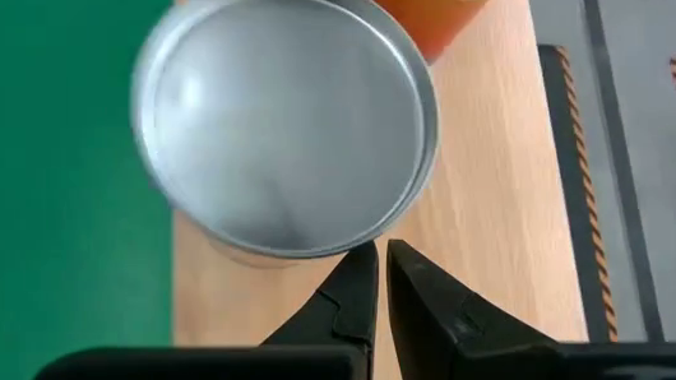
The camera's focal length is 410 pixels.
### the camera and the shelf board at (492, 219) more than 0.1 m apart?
yep

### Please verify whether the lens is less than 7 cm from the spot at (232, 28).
nope

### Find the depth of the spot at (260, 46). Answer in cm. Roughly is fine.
around 10 cm

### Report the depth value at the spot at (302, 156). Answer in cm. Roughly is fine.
around 10 cm

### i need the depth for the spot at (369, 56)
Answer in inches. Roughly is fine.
around 4 in

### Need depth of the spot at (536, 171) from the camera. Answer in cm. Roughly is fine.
around 23 cm

